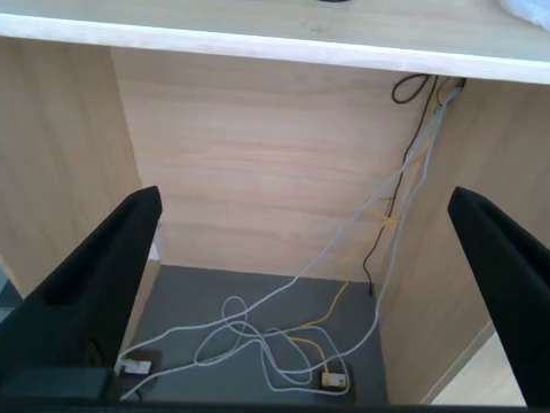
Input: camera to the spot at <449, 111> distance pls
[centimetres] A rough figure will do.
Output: Depth: 82 cm.
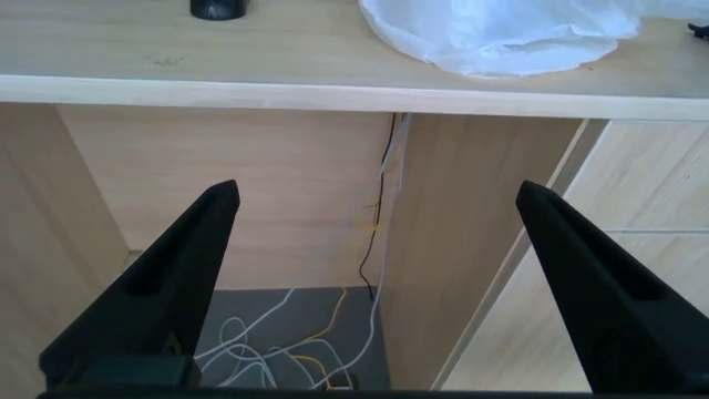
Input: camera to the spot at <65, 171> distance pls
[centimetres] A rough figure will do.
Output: Depth: 78 cm.
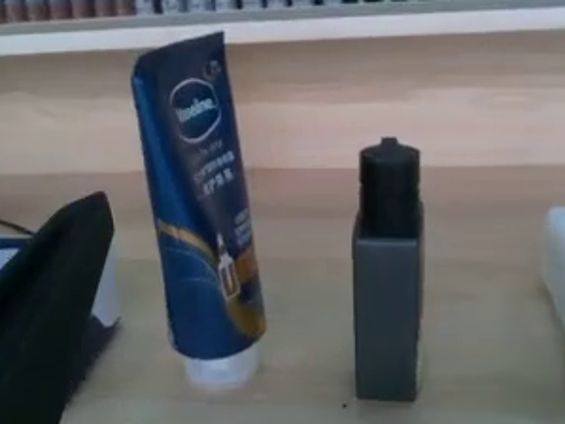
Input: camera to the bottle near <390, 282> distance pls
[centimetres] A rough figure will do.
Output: Depth: 33 cm.
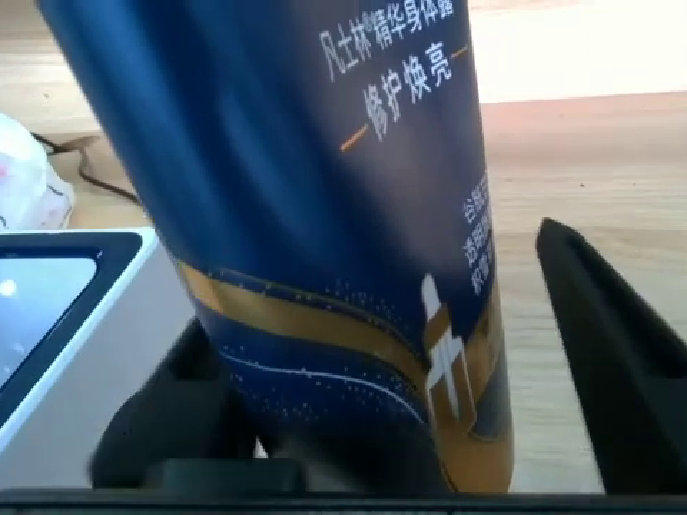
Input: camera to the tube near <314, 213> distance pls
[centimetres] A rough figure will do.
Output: Depth: 6 cm.
